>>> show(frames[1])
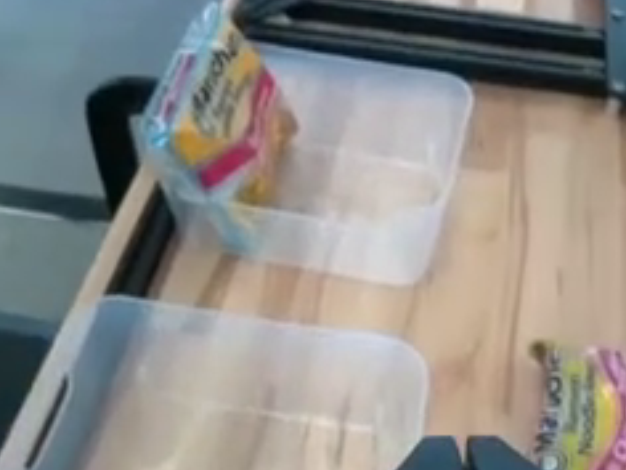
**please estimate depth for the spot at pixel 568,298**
58.1 centimeters

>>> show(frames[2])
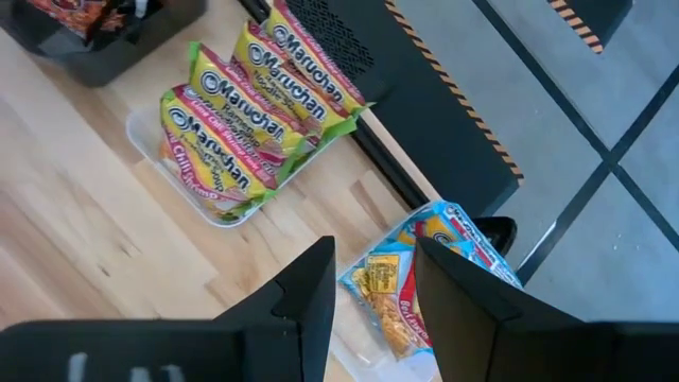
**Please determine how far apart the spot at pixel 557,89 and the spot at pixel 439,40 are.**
62.6 centimeters

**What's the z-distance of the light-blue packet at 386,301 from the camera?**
35.4 centimeters

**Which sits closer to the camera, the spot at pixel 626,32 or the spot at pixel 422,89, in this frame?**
The spot at pixel 422,89

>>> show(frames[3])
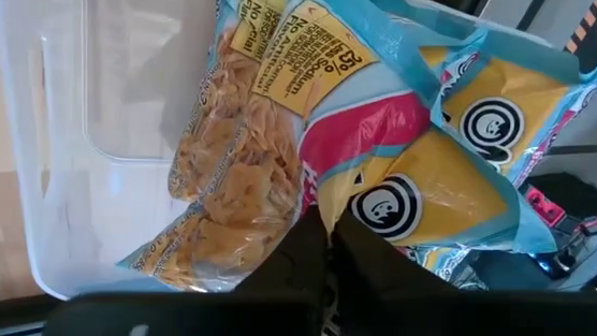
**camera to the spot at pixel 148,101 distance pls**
17.0 centimeters

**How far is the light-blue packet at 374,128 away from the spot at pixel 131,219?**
17.8 centimeters

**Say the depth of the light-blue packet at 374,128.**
10.2 centimeters

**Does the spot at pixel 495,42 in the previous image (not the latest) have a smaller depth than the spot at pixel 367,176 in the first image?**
No

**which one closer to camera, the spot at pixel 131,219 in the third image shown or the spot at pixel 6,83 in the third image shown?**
The spot at pixel 6,83 in the third image shown

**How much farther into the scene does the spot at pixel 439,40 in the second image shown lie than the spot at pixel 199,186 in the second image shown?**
116.0 centimeters

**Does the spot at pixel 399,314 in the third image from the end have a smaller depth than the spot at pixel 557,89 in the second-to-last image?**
Yes

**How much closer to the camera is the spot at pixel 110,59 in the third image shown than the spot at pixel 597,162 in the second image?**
142.9 centimeters

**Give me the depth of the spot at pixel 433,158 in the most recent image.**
10.9 centimeters

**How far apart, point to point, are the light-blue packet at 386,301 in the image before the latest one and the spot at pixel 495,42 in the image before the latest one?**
157.8 centimeters

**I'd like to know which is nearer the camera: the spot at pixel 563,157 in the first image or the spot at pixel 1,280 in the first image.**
The spot at pixel 563,157 in the first image

